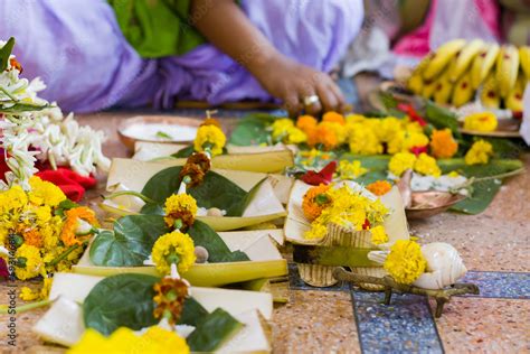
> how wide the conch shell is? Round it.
The true width of the conch shell is 5 centimetres.
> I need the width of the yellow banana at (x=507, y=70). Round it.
The yellow banana at (x=507, y=70) has a width of 4 centimetres.
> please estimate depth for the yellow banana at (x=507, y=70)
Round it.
From the lens, the yellow banana at (x=507, y=70) is about 195 centimetres away.
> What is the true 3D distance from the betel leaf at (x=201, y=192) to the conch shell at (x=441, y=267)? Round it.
The 3D distance between the betel leaf at (x=201, y=192) and the conch shell at (x=441, y=267) comes to 34 centimetres.
